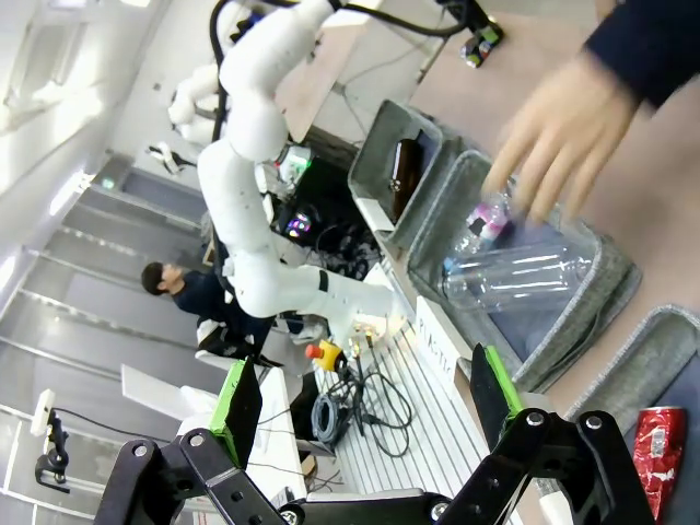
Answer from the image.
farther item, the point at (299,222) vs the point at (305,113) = point at (299,222)
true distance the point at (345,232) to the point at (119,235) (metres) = 3.52
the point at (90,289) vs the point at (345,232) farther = point at (90,289)
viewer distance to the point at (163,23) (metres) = 4.21
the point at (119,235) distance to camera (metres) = 4.47
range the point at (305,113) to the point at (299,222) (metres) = 0.69
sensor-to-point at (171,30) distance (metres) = 4.29
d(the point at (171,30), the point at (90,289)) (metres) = 3.55
